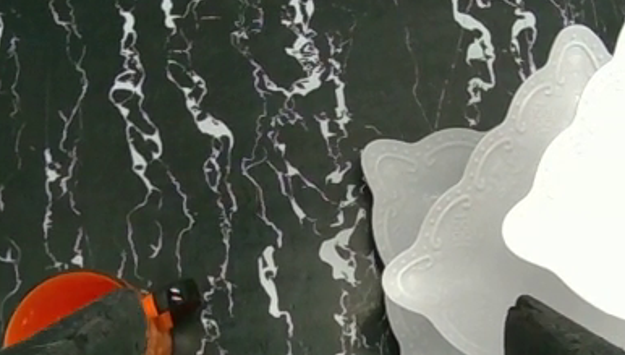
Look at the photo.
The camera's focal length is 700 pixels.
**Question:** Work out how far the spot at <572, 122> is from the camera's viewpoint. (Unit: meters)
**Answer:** Approximately 0.261 m.

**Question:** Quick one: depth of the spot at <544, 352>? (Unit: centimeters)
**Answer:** Approximately 11.4 cm.

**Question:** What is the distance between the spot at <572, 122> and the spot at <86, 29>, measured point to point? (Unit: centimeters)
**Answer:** Approximately 43.4 cm.

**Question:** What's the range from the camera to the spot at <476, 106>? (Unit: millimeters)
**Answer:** Approximately 549 mm.

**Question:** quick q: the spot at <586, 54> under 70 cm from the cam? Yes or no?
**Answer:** Yes.

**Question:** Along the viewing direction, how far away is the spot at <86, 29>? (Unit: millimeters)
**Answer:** Approximately 578 mm.

